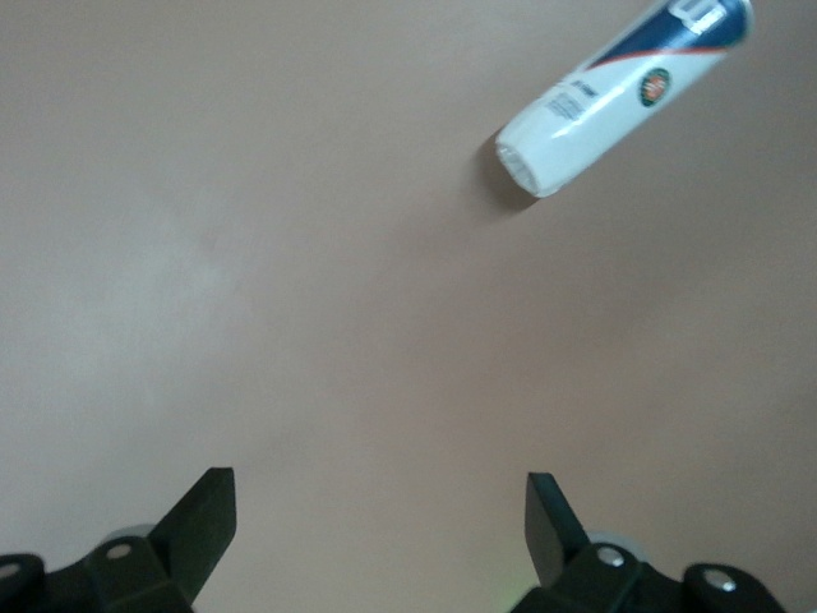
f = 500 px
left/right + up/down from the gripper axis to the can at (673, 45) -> It's 217 millimetres to the right and 253 millimetres up.
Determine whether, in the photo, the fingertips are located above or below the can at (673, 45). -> In the photo, the fingertips are below the can at (673, 45).
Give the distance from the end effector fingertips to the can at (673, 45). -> Looks like 416 millimetres.
